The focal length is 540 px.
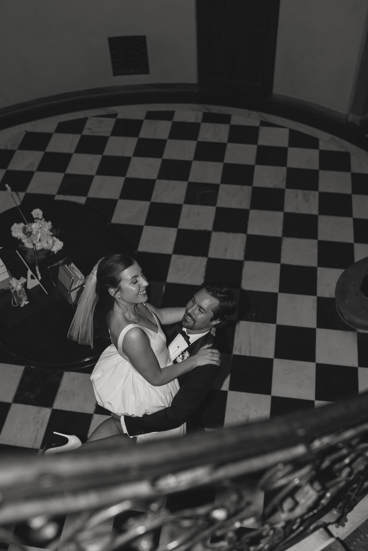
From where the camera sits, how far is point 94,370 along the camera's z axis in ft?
11.9

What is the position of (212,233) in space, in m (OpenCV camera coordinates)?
(0.30, -0.44, 5.66)

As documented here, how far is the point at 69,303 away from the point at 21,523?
1.59 m

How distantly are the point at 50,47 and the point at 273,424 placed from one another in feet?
22.9

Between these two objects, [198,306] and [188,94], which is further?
[188,94]

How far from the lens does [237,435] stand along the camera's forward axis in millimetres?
1126

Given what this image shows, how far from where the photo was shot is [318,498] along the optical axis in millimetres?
1734

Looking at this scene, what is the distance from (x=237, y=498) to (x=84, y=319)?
248 cm

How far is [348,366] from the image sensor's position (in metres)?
4.62

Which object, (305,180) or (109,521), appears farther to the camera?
(305,180)

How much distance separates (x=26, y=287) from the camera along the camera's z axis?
13.9 ft

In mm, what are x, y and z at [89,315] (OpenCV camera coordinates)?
(-637, 271, 3614)

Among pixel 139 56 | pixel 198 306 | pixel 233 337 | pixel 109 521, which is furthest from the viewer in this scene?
pixel 139 56

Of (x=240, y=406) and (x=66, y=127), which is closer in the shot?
(x=240, y=406)

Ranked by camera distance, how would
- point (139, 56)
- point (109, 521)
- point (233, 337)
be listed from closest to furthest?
point (109, 521), point (233, 337), point (139, 56)

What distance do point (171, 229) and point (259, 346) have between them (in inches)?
65.4

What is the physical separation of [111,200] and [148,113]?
172 centimetres

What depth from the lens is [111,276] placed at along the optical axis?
3.27m

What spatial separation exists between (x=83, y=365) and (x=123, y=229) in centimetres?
220

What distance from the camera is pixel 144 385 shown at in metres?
3.49

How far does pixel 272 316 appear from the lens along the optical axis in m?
4.99

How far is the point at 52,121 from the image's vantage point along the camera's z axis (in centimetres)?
709

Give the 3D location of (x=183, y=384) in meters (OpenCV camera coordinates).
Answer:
(0.00, 0.68, 3.37)
